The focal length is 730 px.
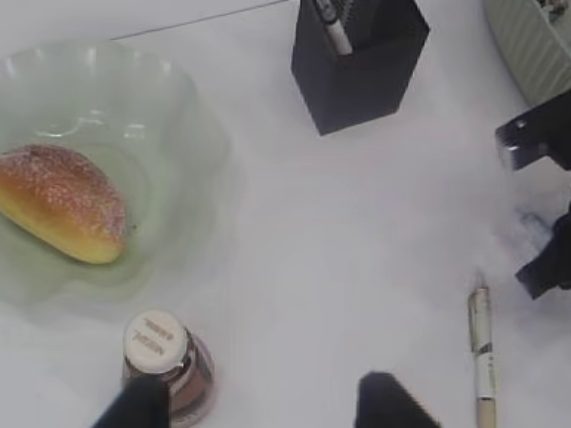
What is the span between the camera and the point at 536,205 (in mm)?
597

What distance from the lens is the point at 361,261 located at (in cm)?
56.7

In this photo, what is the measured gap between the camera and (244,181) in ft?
1.933

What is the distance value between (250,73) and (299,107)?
0.053 metres

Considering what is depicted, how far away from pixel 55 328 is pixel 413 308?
268 mm

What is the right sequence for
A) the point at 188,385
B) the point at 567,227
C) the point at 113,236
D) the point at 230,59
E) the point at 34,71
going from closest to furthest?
1. the point at 188,385
2. the point at 567,227
3. the point at 113,236
4. the point at 34,71
5. the point at 230,59

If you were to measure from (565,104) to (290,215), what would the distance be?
0.221 meters

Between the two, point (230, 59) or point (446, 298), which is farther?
point (230, 59)

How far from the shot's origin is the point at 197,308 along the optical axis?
0.543 m

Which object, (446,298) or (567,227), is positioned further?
(446,298)

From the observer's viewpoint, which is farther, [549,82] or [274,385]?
[549,82]

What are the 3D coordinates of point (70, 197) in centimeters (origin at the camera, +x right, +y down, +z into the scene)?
(-15.1, -1.1, 50.4)

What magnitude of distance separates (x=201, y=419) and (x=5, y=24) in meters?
0.388

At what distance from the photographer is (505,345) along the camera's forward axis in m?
0.547

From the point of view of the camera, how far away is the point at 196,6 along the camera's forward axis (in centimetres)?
65.7

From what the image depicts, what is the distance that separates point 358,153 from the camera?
60.7 centimetres

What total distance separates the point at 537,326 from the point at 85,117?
388 mm

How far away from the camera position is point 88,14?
646 millimetres

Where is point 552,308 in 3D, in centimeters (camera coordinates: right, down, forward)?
(20.1, 7.2, 56.1)

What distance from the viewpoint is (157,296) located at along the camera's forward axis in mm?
544

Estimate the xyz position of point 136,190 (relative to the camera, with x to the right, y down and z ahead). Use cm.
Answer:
(-11.9, -1.9, 57.8)

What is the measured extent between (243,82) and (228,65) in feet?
0.069

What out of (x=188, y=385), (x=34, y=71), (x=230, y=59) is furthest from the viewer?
(x=230, y=59)
